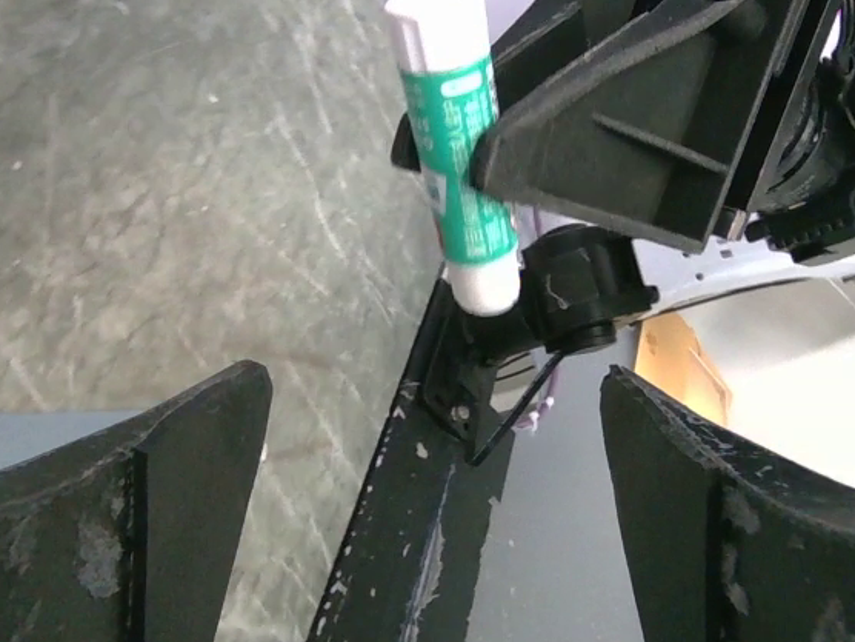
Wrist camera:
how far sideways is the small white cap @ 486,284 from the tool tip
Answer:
Right 0.5 inches
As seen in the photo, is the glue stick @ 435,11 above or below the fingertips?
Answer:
Above
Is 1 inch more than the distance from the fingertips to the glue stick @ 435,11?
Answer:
Nope
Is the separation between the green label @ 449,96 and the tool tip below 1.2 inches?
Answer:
Nope
